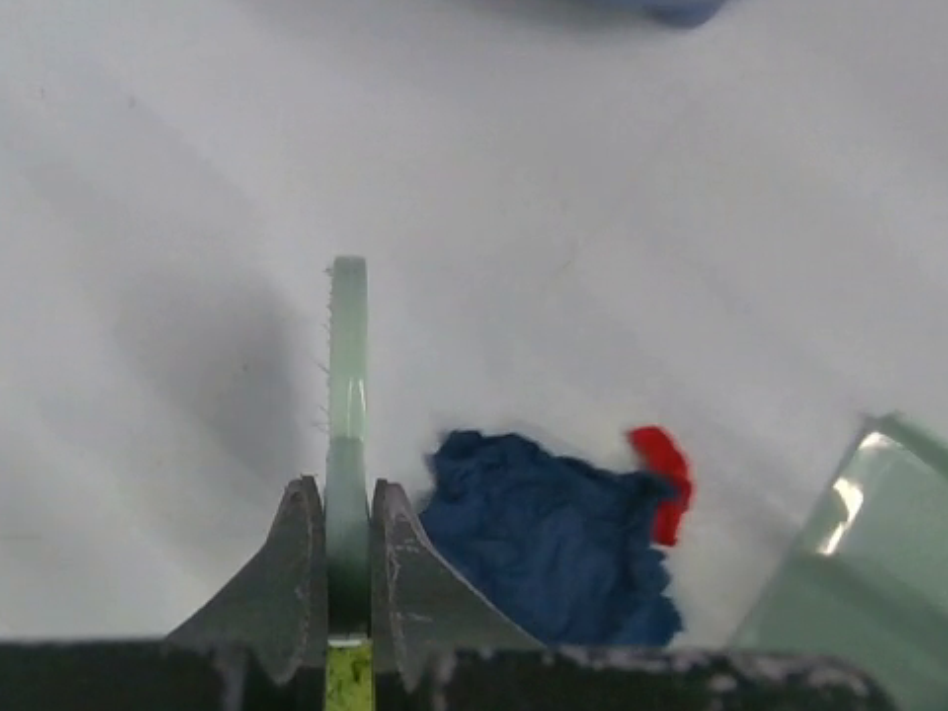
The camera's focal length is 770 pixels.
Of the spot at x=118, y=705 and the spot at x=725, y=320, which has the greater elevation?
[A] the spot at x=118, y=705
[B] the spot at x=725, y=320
A

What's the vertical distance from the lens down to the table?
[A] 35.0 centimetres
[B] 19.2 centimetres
A

